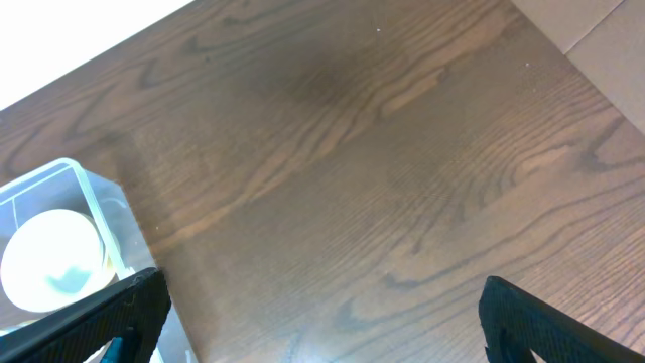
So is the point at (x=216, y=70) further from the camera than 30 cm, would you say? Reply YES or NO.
YES.
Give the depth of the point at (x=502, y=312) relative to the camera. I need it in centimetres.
The camera is 8.3 cm from the point at (x=502, y=312).
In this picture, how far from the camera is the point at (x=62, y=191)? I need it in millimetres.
About 414 mm from the camera.
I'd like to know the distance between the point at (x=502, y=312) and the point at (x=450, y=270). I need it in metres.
Roughly 0.365 m in a straight line.
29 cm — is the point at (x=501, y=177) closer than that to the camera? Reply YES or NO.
NO.
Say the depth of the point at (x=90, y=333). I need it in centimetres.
I'd say 6.7 cm.
